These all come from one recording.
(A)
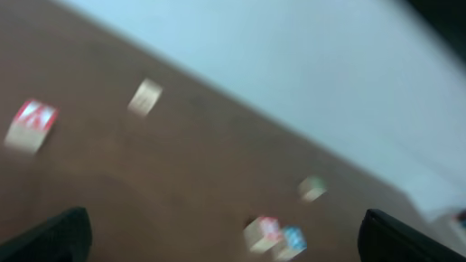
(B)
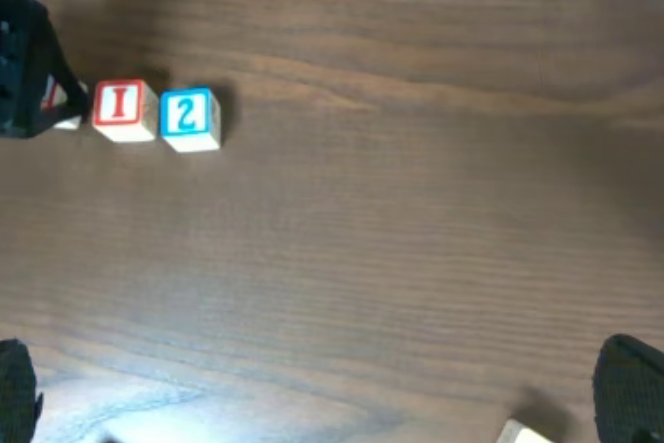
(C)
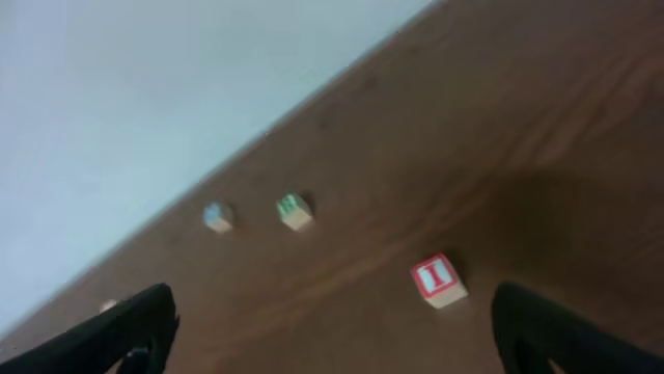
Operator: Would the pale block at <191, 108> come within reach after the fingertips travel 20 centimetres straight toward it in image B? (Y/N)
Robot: N.
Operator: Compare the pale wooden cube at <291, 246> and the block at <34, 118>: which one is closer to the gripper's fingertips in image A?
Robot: The block.
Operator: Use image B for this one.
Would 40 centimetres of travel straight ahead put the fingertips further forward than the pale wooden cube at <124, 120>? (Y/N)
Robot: Y.
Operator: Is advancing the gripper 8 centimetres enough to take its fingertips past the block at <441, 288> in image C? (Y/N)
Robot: N.
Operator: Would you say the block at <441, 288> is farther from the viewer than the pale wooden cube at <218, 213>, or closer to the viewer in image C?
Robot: Closer.
